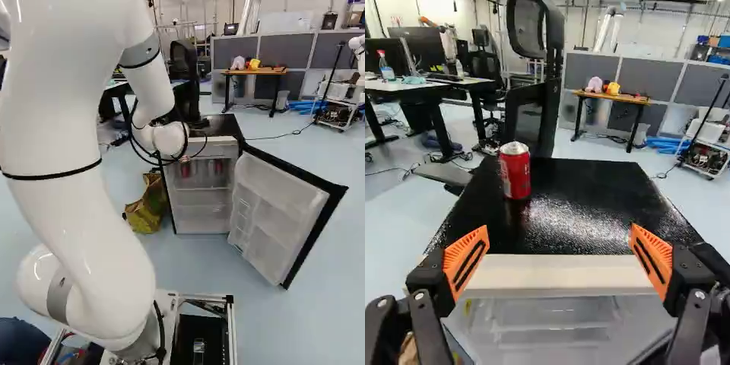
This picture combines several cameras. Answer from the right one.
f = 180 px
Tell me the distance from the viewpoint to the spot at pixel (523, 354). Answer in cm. around 61.3 cm
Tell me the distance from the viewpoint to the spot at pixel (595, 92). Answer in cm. around 259.2 cm
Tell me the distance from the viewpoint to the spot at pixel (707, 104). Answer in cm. around 245.9 cm
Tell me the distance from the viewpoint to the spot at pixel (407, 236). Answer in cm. around 126.2 cm
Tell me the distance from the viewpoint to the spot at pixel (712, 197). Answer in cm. around 181.5 cm
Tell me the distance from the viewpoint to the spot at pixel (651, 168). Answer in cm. around 233.8 cm
